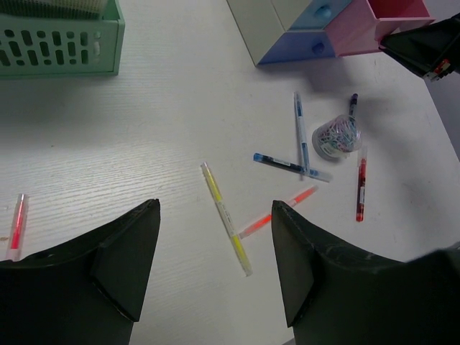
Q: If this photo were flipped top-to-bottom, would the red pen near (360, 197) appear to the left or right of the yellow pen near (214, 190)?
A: right
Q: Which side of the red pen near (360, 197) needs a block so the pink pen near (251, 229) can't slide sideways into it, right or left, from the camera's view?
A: left
